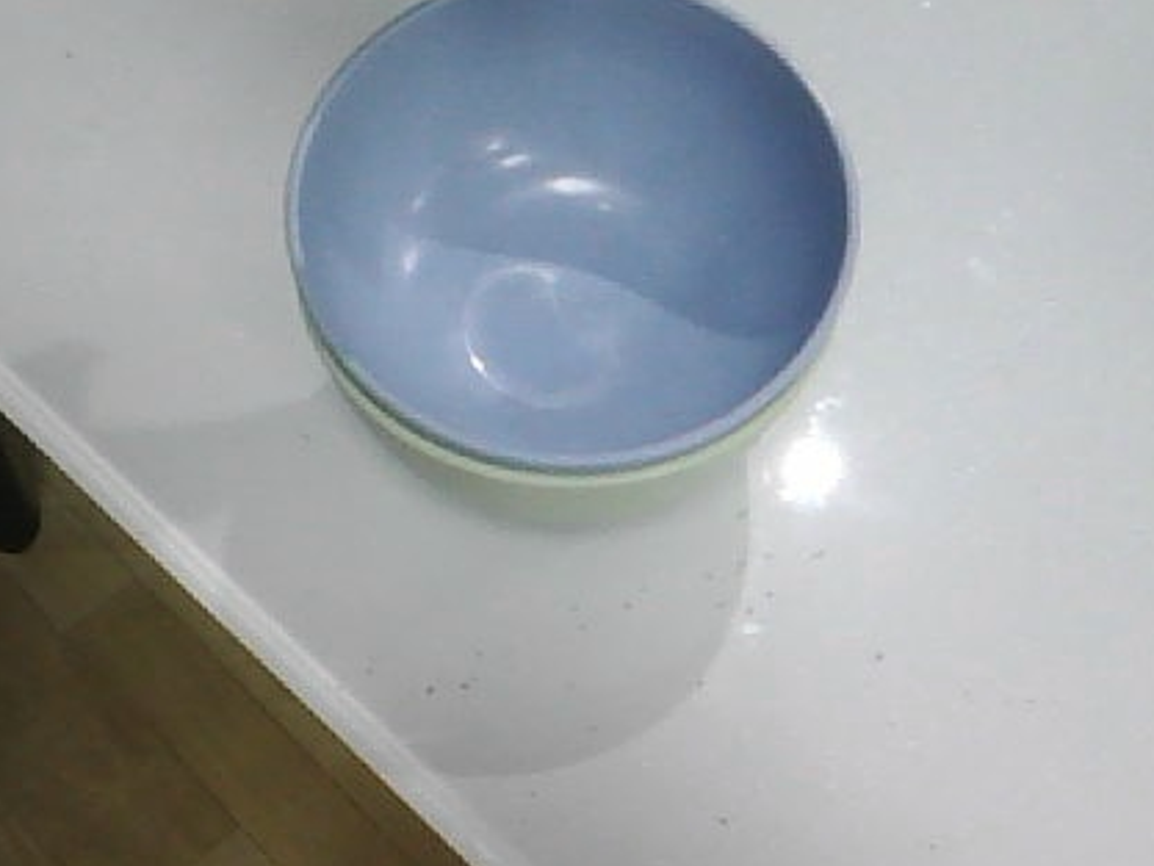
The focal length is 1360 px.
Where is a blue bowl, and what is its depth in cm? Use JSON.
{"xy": [574, 219], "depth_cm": 37.8}
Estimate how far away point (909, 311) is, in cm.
39.6
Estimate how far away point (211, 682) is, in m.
1.206
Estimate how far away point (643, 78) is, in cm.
35.5
